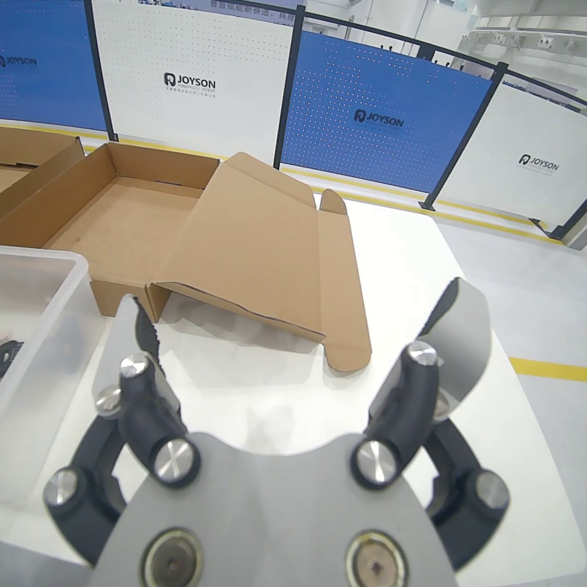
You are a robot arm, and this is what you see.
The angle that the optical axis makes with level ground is 48°.
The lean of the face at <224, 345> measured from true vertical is 90°.
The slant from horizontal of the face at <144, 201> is 1°.
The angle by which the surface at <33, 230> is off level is 85°.
